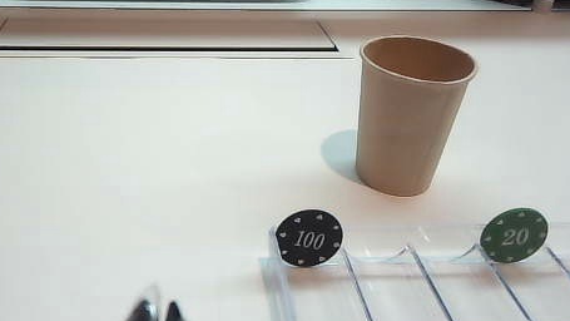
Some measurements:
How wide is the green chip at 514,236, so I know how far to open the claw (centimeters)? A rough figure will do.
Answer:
4
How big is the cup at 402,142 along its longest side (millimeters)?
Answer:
109
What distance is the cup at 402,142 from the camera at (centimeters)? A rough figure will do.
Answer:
37
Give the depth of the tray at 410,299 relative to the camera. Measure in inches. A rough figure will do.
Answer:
12
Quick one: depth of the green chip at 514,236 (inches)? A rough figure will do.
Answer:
13
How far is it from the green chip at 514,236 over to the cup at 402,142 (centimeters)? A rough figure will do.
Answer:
8
